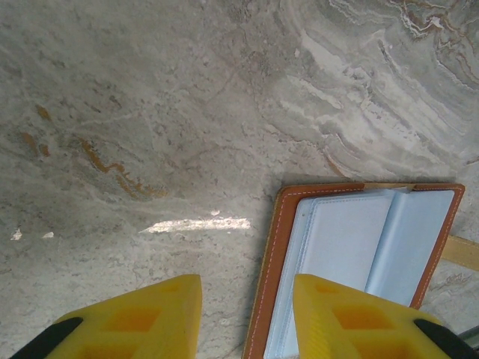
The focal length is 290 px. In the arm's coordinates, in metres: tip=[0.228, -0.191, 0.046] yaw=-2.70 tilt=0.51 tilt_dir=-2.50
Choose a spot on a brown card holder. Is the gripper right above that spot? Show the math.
Brown card holder: at (290, 196)
Spot straight below the gripper: (205, 237)
Error right in the picture ≈ 0.035 m
Error up in the picture ≈ 0.014 m
Picture right, in the arm's axes = (cos(yaw), sin(yaw)) = (cos(-2.70), sin(-2.70)) = (-0.904, -0.427)
Picture up, in the arm's axes = (-sin(yaw), cos(yaw)) = (0.427, -0.904)
Move = error right · picture right + error up · picture up = 0.035 · (-0.904, -0.427) + 0.014 · (0.427, -0.904) = (-0.026, -0.028) m
New position = tip + move = (0.228, -0.191) + (-0.026, -0.028) = (0.202, -0.219) m
Distance to move = √((-0.026)² + (-0.028)²) = 0.038 m
Lined up (within 0.02 m)? 0.038 ≥ 0.02, so no
